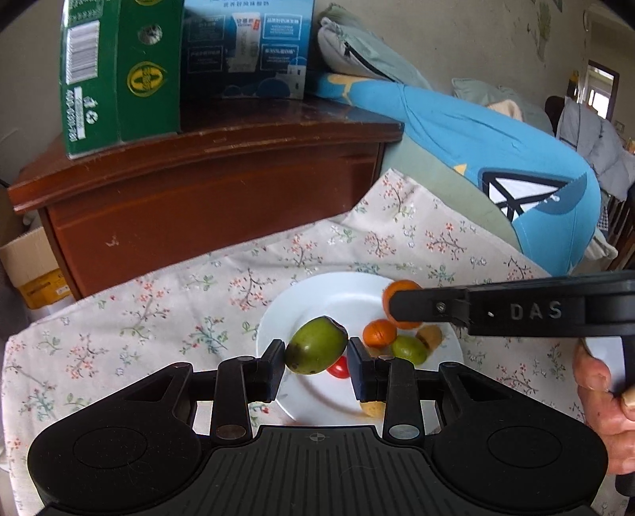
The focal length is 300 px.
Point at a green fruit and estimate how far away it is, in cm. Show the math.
Pixel: (316, 346)
Opposite edges: (292, 370), (338, 324)
Size in pixels = sqrt((338 - 292)**2 + (370 - 324)**2) = 65 px
Real size ~ 3.4 cm
Distance from the camera = focal length * real size / size in pixels = 300 * 3.4 / 65 = 15.7 cm
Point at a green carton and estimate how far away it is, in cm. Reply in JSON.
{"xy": [120, 72], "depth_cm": 16.1}
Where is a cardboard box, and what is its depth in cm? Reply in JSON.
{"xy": [241, 47], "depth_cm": 38.8}
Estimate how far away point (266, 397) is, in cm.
10.6
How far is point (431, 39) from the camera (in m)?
0.733
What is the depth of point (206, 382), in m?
0.090
